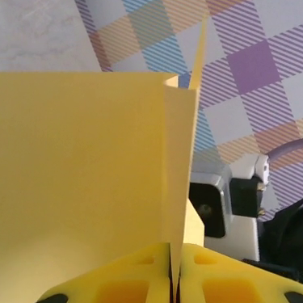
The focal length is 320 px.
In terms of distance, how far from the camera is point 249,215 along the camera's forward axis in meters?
0.188

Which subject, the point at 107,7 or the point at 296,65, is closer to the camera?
the point at 296,65

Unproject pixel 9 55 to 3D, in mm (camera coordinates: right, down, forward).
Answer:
(-211, -143, 480)

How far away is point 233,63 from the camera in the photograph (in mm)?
654

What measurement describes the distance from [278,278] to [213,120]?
64.9 centimetres

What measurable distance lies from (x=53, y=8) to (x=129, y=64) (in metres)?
0.206

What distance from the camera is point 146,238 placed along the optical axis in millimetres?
141

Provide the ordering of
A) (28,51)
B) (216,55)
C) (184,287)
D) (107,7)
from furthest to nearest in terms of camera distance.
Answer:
(107,7) → (216,55) → (28,51) → (184,287)

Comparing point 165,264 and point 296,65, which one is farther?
point 296,65

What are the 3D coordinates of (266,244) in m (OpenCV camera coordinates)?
(0.095, 0.077, 0.258)

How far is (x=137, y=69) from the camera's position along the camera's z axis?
74.1cm

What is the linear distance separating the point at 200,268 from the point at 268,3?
65.7 centimetres

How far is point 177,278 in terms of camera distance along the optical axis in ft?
0.236

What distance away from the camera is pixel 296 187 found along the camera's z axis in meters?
0.669

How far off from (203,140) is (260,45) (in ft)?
0.773

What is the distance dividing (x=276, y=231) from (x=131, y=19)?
2.006ft

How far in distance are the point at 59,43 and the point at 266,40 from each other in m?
0.406

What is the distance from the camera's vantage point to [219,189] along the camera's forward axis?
0.177m

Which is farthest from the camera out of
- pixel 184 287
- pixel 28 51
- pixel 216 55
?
pixel 216 55

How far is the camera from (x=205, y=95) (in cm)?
69.3

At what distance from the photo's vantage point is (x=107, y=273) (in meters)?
0.072

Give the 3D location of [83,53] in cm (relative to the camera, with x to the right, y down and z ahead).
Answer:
(-13.9, -20.1, 65.4)

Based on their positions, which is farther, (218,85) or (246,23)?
(218,85)
